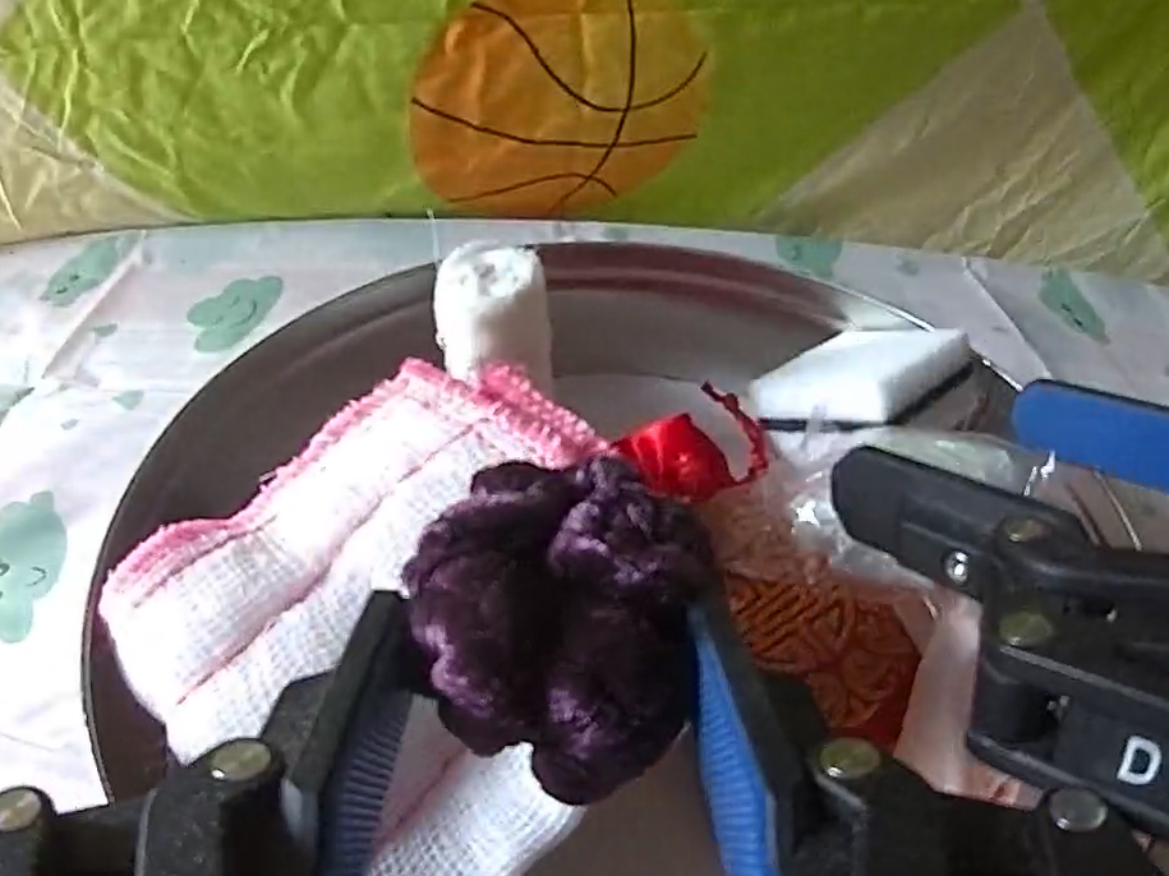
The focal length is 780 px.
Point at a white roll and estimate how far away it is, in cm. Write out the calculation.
Pixel: (491, 305)
Edges: (435, 317), (548, 317)
Apparent span = 548 − 435 = 113 px
Real span ≈ 3.3 cm
Depth = focal length × real span / apparent span = 780 × 3.3 / 113 = 22.8 cm
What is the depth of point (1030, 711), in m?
0.078
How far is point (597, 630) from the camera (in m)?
0.108
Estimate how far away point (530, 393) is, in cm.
18.2
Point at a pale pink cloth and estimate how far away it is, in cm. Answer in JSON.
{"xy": [229, 611], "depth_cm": 14.0}
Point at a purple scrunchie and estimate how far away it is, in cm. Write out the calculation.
Pixel: (555, 588)
Edges: (438, 519), (690, 714)
Apparent span = √((690 − 438)² + (714 − 519)²) = 319 px
Real span ≈ 4.9 cm
Depth = focal length × real span / apparent span = 780 × 4.9 / 319 = 12.0 cm
